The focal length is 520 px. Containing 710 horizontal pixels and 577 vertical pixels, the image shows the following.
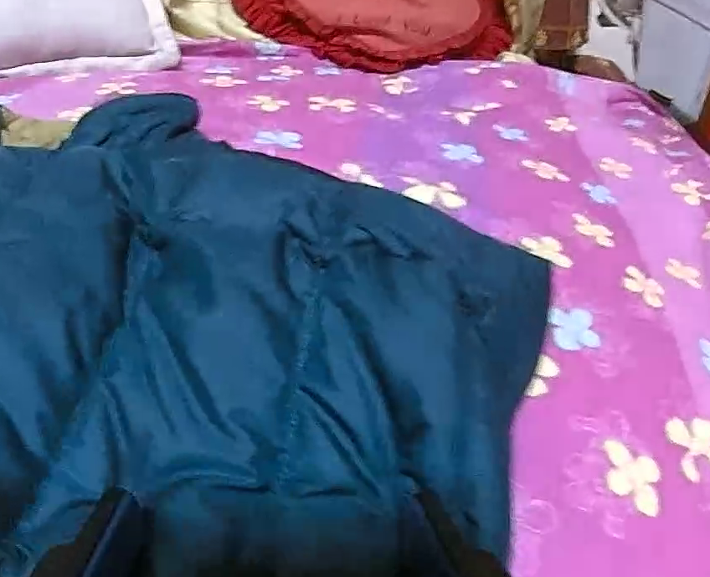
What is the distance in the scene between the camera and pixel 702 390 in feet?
0.856

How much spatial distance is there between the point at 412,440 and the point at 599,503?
12.0cm

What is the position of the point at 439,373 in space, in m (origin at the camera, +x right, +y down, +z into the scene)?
(0.024, 0.023, 0.140)

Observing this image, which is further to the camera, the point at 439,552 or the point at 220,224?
the point at 220,224

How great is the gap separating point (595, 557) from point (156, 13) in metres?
0.706

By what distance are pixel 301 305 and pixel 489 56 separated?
74.4 cm

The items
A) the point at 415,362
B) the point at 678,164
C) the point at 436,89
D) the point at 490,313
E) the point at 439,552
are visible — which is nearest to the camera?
the point at 439,552

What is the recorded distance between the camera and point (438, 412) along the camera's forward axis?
135mm

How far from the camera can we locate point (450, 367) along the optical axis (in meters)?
0.142

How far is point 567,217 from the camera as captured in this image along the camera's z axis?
0.379 m

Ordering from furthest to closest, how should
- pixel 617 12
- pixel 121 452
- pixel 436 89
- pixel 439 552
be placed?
pixel 617 12 > pixel 436 89 > pixel 121 452 > pixel 439 552

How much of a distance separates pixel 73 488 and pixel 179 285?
6.9 cm

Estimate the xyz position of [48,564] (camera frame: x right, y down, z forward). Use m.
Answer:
(-0.054, 0.048, 0.069)

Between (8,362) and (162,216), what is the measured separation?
0.244 ft

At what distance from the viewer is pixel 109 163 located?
181 mm

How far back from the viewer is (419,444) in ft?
0.431

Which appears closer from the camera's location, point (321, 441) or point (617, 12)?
point (321, 441)

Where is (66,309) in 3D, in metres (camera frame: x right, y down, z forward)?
(-0.084, 0.004, 0.135)

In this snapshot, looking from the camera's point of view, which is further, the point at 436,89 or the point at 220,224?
the point at 436,89

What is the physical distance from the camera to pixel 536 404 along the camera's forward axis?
0.227 m

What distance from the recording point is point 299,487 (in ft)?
0.410

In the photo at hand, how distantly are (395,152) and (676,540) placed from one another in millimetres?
328

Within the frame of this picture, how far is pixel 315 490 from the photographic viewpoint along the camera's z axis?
4.91 inches
